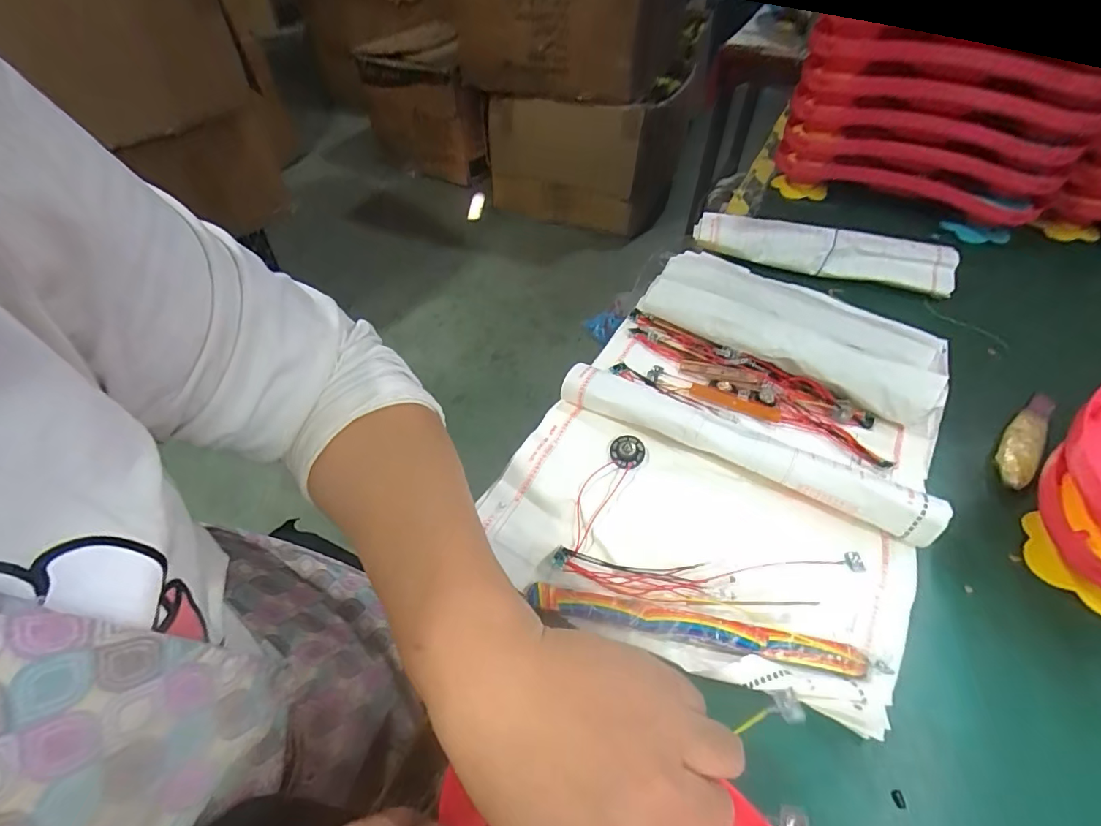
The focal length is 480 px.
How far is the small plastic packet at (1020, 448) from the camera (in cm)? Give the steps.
Endpoints: (1042, 393), (1008, 488)
Actual size: about 8.9 cm
Apparent size = sqrt((1042 - 1008)^2 + (488 - 393)^2) = 101 px
Distance from the camera = focal length * actual size / apparent size = 480 * 8.9 / 101 = 42.3 cm
